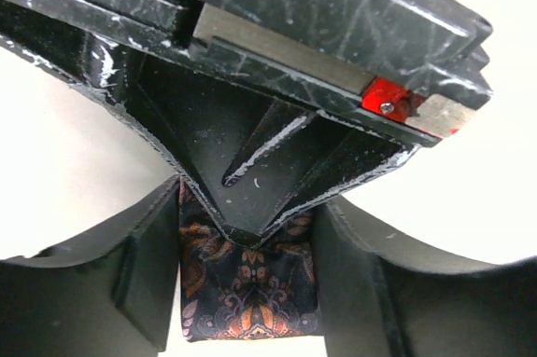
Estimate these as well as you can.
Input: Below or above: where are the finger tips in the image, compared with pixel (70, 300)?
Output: Above.
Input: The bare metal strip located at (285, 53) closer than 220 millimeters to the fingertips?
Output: Yes.
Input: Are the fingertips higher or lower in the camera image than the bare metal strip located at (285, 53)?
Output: Lower.
